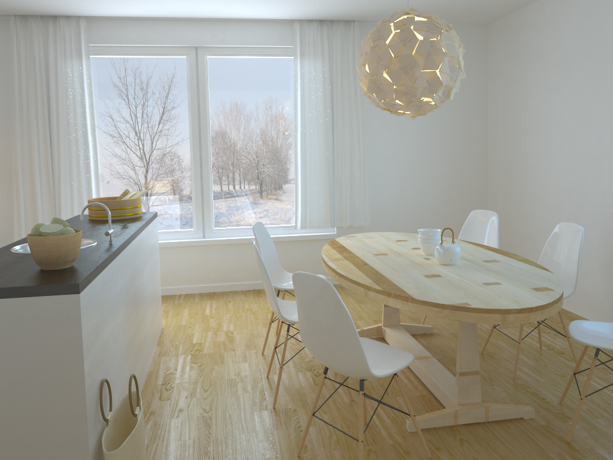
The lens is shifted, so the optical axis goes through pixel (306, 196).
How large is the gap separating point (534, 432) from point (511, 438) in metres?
0.13

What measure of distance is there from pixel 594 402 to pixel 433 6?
351 centimetres

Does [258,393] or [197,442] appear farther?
[258,393]

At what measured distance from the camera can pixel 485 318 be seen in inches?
87.4

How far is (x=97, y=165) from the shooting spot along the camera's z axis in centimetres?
510

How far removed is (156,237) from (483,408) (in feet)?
8.67

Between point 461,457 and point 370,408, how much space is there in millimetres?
596

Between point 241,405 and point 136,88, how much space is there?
344 centimetres

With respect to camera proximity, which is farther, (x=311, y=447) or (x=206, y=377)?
(x=206, y=377)

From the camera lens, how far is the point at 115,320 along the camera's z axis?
8.18 feet

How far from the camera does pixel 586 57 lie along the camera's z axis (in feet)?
13.7

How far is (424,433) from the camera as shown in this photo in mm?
2608

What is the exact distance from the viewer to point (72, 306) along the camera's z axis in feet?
6.21

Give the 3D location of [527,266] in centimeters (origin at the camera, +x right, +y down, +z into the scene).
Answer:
(124, 39, 296)

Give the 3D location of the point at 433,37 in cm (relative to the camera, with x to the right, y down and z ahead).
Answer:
(70, -87, 290)

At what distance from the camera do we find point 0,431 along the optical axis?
6.18ft

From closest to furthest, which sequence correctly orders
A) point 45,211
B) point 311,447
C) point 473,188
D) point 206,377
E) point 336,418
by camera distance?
point 311,447 → point 336,418 → point 206,377 → point 45,211 → point 473,188

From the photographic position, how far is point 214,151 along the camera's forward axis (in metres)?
5.38

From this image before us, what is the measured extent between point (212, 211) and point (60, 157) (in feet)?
4.96

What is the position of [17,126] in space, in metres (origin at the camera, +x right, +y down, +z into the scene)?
(-2.68, -0.65, 4.91)

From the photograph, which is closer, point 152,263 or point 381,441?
point 381,441

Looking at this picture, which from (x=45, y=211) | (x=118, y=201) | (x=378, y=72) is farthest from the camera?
(x=45, y=211)

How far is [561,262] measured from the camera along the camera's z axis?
3441mm
